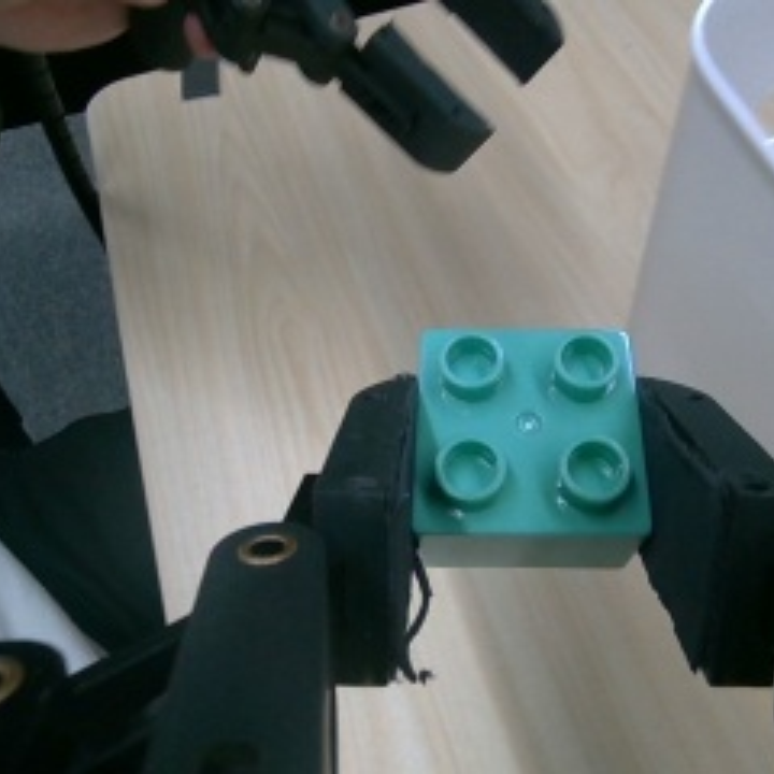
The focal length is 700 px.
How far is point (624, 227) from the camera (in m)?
0.331
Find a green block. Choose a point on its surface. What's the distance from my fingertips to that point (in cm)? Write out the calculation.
Where the fingertips would meet: pixel (518, 427), depth ≈ 11.2 cm
Green block: pixel (530, 446), depth ≈ 9.6 cm
Forward = object depth - fingertip depth = 9.6 - 11.2 = -1.6 cm
Right of the fingertips ≈ 0.0 cm
Down from the fingertips ≈ 0.2 cm
Total distance = √(forward² + right² + down²) = √((-1.6)² + 0.0² + 0.2²) = 1.6 cm
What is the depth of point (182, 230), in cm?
33.9
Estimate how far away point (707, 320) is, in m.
0.195
